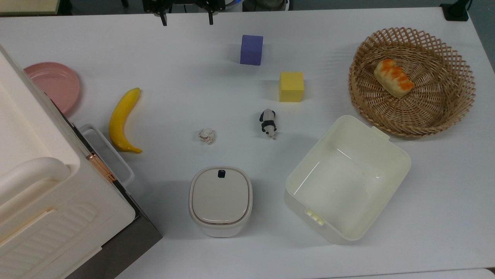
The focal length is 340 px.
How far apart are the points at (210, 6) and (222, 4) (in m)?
0.023
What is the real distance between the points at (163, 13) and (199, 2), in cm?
8.7
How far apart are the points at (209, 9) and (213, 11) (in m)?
0.011
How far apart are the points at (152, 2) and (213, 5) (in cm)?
11.4
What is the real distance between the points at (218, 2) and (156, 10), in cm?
11.9
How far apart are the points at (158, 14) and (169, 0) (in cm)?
6.1
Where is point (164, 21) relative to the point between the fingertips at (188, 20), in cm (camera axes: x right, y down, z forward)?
-4.3, 0.8, -1.7
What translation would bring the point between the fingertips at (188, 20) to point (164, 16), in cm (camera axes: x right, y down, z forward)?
-4.3, -0.1, -1.9
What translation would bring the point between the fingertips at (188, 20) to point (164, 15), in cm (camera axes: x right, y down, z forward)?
-4.4, -0.5, -1.8
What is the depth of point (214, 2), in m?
0.655
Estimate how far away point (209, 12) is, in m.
0.666
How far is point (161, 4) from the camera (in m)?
0.635
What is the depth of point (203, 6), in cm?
64.0
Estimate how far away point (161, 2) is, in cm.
63.7
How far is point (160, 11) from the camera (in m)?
0.653
